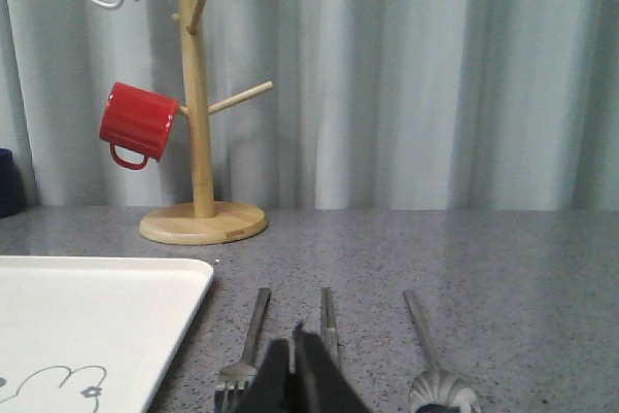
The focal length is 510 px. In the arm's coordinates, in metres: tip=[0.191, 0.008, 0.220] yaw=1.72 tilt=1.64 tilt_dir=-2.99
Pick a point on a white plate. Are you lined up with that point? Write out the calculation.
White plate: pixel (70, 340)
Going straight down, the gripper lands: below the image
Error right in the image ≈ -0.160 m
Error up in the image ≈ 0.216 m
Image right, in the arm's axes = (cos(yaw), sin(yaw)) = (cos(1.72), sin(1.72)) = (-0.149, 0.989)
Image up, in the arm's axes = (-sin(yaw), cos(yaw)) = (-0.989, -0.149)
Move = error right * image right + error up * image up = -0.160 * (-0.149, 0.989) + 0.216 * (-0.989, -0.149) = (-0.190, -0.190) m
New position = tip + move = (0.191, 0.008) + (-0.190, -0.190) = (0.001, -0.182) m
Length of the move = sqrt((-0.190)^2 + (-0.190)^2) = 0.269 m
Lined up (within 0.02 m)? 0.269 >= 0.02, so no
